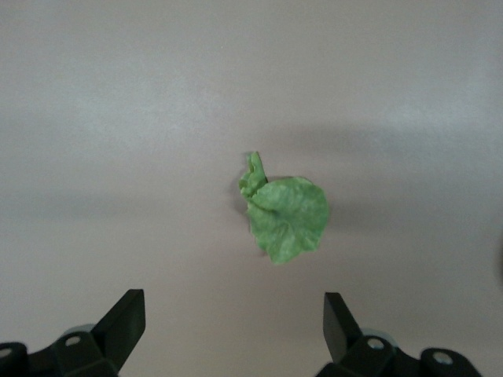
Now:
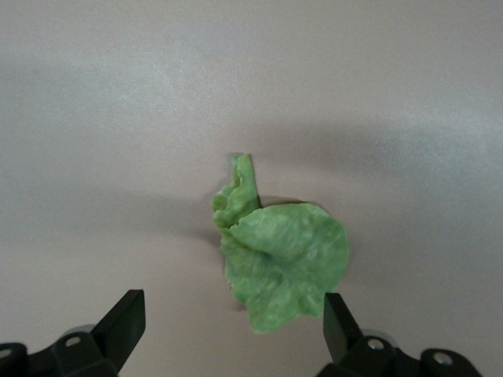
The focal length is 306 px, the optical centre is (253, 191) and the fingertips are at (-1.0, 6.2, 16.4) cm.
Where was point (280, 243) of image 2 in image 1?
[284, 203]
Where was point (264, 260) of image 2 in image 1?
[275, 216]
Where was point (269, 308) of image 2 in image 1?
[282, 247]
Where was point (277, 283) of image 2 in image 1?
[285, 231]
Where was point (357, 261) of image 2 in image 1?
[335, 211]
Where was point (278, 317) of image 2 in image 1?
[289, 252]
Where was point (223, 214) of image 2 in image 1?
[246, 189]
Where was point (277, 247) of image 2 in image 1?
[281, 205]
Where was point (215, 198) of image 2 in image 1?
[239, 181]
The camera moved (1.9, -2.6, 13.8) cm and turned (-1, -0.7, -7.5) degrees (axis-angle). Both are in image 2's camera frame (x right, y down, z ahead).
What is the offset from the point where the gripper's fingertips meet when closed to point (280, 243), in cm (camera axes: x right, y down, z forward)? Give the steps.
Same point in image 1: (284, 203)
Lens distortion: small
Corrected for the turn = (284, 203) rotated by (1, 0.7, 7.5) degrees = (286, 202)
Shift in y = 202 - 243 = -41 px
Pixels from centre = 202 - 191 = 11 px
Depth = (focal length * move down - pixels from centre * move ahead) / shift = (306 * (-2.6) - 11 * 13.8) / (-41) = (-795.6 - 151.8) / (-41) = -947.4 / (-41) = 23.1 cm
Right of the camera = (x - centre x) * depth / focal length = (280 - 253) * 23.1 / 306 = 2.0 cm
Down from the camera = (y - centre y) * depth / focal length = (243 - 191) * 23.1 / 306 = 3.9 cm
Offset = (right, down, depth) - fingertips = (2.0, 3.9, 23.1) - (-1.0, 6.2, 16.4) = (3.0, -2.3, 6.7) cm
Between the fingers? no
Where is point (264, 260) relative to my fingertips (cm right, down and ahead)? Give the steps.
Same point in image 1: (275, 216)
Lens distortion: small
Corrected for the turn = (275, 216) rotated by (1, 0.7, 7.5) degrees = (276, 214)
Shift in y = 214 - 260 = -46 px
Pixels from centre = 214 - 191 = 23 px
Depth = (focal length * move down - pixels from centre * move ahead) / shift = (306 * (-2.6) - 23 * 13.8) / (-46) = (-795.6 - 317.4) / (-46) = -1113 / (-46) = 24.2 cm
Right of the camera = (x - centre x) * depth / focal length = (264 - 253) * 24.2 / 306 = 0.9 cm
Down from the camera = (y - centre y) * depth / focal length = (260 - 191) * 24.2 / 306 = 5.5 cm
Offset = (right, down, depth) - fingertips = (0.9, 5.5, 24.2) - (-1.0, 6.2, 16.4) = (1.9, -0.7, 7.8) cm
Between the fingers? no
